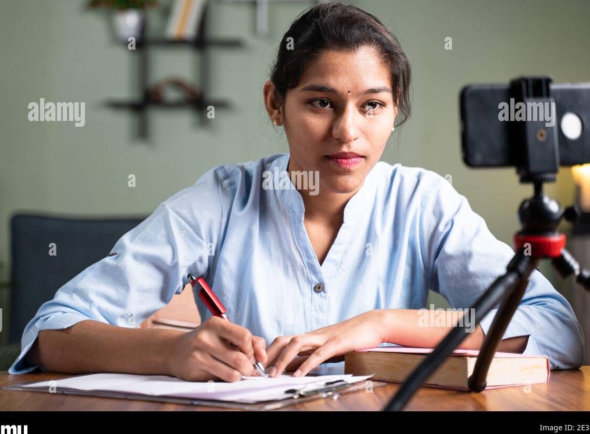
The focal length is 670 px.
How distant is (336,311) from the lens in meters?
1.27

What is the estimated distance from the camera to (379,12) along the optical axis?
297 cm

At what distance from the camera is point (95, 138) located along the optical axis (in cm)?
300

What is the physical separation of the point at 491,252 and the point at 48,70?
2.42m

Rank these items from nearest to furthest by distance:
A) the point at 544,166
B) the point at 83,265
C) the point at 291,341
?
the point at 544,166 → the point at 291,341 → the point at 83,265

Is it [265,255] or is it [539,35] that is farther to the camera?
[539,35]

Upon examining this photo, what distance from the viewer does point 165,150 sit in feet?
9.89

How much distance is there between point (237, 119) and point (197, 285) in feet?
6.62

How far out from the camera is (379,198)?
1.37m

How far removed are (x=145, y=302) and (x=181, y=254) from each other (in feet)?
0.35

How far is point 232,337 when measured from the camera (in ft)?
2.67

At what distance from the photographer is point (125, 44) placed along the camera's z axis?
297 centimetres

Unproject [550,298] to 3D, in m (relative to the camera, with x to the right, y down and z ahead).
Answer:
(0.42, 0.13, 1.11)

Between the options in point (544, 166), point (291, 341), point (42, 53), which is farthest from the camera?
point (42, 53)

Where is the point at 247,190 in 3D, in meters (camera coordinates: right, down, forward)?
(-0.10, -0.05, 1.36)

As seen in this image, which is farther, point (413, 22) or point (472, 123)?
point (413, 22)

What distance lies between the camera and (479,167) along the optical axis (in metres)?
0.61

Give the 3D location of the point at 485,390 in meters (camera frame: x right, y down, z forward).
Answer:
(0.22, 0.20, 0.78)

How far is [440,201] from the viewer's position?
1.34 metres

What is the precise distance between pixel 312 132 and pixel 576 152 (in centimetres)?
60

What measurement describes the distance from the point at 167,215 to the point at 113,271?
0.15 metres

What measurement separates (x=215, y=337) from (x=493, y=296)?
0.38 meters

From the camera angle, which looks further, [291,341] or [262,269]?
[262,269]
